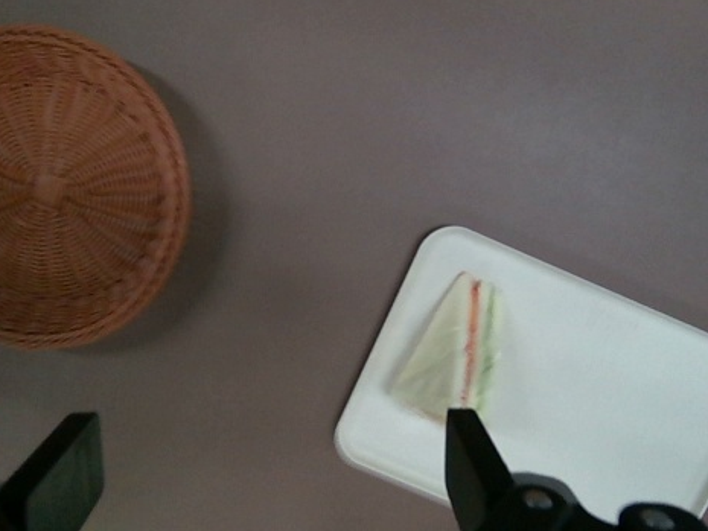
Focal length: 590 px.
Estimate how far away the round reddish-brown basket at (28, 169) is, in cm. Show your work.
True span ≈ 29.0 cm
Opposite edges: (28, 26), (28, 347)
Span in pixels = 347 - 26 = 321 px
Distance from the camera = focal length × true span / span in pixels = 590 × 29.0 / 321 = 53.3 cm
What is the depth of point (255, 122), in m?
0.569
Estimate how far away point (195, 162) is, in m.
0.575
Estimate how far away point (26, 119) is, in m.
0.562
